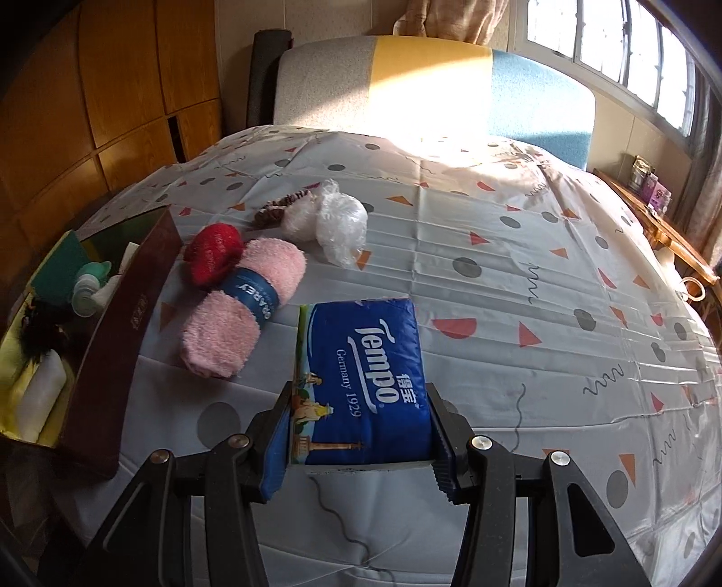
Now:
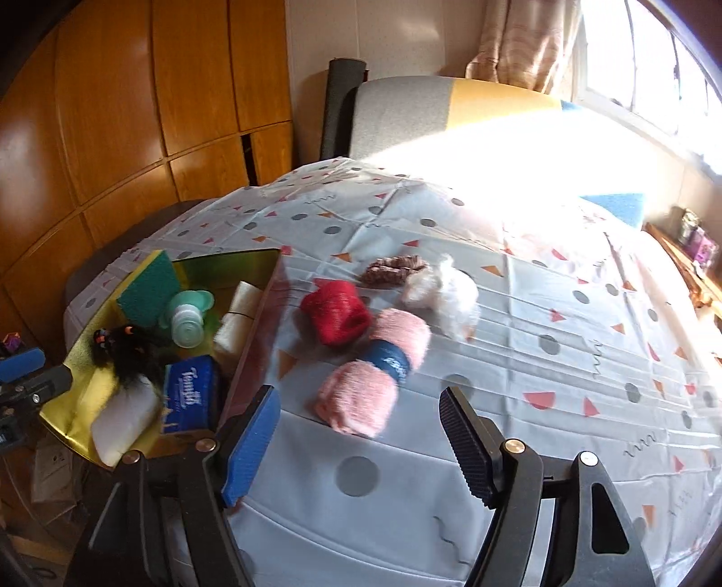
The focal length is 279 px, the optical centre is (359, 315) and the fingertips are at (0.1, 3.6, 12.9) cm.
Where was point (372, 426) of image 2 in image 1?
[221, 362]
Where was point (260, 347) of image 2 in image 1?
[135, 301]
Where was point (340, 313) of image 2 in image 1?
[213, 253]
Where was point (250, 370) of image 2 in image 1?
[116, 325]
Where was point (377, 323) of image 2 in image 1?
[242, 254]
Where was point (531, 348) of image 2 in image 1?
[443, 271]
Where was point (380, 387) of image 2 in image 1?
[228, 315]
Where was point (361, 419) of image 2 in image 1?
[206, 353]
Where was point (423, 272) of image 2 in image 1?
[304, 199]
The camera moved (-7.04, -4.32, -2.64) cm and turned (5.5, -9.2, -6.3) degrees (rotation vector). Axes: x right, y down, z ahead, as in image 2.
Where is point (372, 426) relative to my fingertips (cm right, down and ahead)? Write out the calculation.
Same point in image 1: (221, 362)
Lens distortion: too large to triangulate
Depth ≈ 18.5 cm
Right of the camera ≈ 0.9 cm
Down from the camera ≈ 7.8 cm
From the fingertips = (right, down, depth) - fingertips = (0.9, 7.8, 18.5) - (0.1, 3.6, 12.9) = (0.8, 4.2, 5.6) cm
Between the fingers? no
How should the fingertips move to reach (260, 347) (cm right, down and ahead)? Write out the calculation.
Same point in image 1: (135, 301)
Lens distortion: too large to triangulate
Depth ≈ 23.0 cm
Right of the camera ≈ -8.5 cm
Down from the camera ≈ 2.7 cm
From the fingertips = (right, down, depth) - fingertips = (-8.5, 2.7, 23.0) - (0.1, 3.6, 12.9) = (-8.6, -0.9, 10.1) cm
Between the fingers? no
